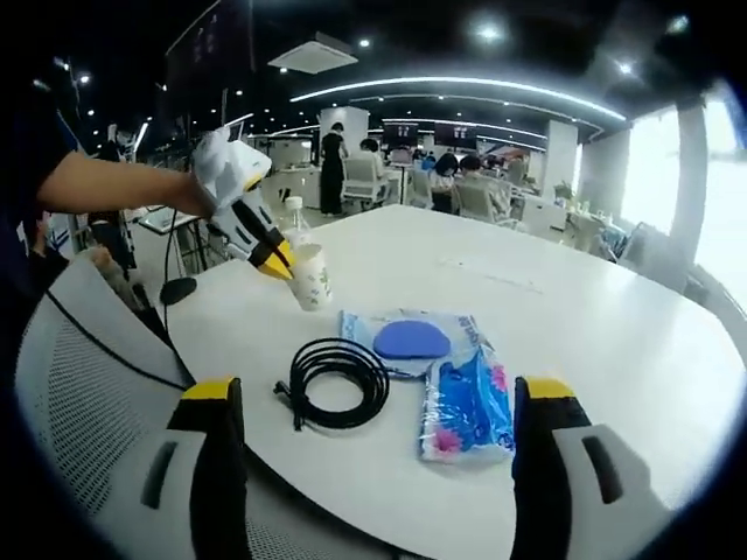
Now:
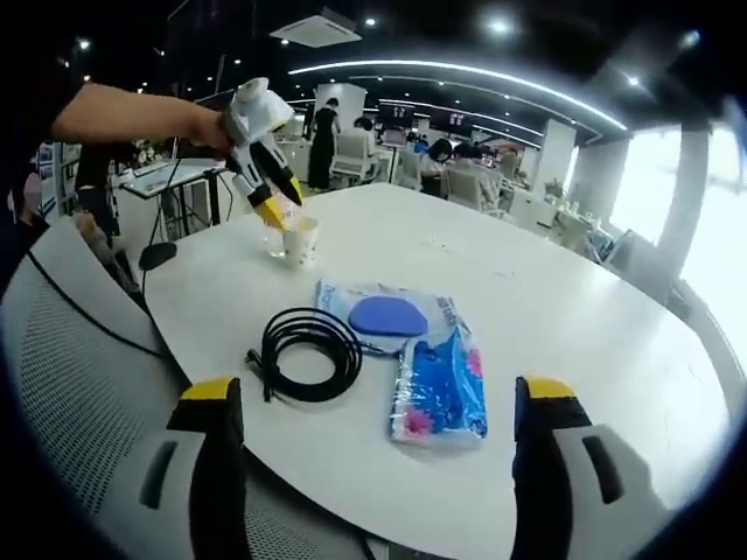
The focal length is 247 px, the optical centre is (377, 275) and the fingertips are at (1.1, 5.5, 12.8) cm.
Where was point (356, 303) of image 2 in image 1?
[380, 330]
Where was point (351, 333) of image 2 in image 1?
[377, 359]
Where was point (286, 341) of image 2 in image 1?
[314, 371]
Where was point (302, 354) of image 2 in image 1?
[330, 382]
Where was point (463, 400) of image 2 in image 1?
[490, 416]
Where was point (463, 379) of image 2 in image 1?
[488, 395]
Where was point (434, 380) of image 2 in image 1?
[461, 399]
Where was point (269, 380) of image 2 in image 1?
[298, 410]
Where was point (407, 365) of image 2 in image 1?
[434, 387]
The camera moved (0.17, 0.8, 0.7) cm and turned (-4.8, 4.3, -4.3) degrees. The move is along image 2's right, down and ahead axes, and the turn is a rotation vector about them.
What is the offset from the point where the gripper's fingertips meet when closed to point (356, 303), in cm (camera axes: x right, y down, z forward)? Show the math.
Match in image 1: (380, 330)
Lens distortion: small
Corrected for the turn = (380, 330) rotated by (4.8, -4.3, 4.3) degrees = (358, 308)
Parallax in y = 308 - 303 = 5 px, too small to triangulate
Estimated depth ≈ 36.6 cm
Right of the camera ≈ -3.1 cm
Down from the camera ≈ 4.3 cm
From the fingertips = (right, down, depth) - fingertips = (-3.1, 4.3, 36.6) - (1.1, 5.5, 12.8) = (-4.2, -1.2, 23.8) cm
Between the fingers? no
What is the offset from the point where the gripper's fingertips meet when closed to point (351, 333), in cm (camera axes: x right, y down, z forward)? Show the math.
Match in image 1: (377, 359)
Lens distortion: small
Corrected for the turn = (377, 359) rotated by (4.8, -4.3, 4.3) degrees = (353, 336)
Parallax in y = 336 - 333 = 3 px, too small to triangulate
Estimated depth ≈ 28.0 cm
Right of the camera = (x - centre x) * depth / focal length = (351 - 377) * 28.0 / 247 = -2.9 cm
Down from the camera = (y - centre y) * depth / focal length = (333 - 275) * 28.0 / 247 = 6.6 cm
From the fingertips = (right, down, depth) - fingertips = (-2.9, 6.6, 28.0) - (1.1, 5.5, 12.8) = (-4.0, 1.1, 15.2) cm
Between the fingers? no
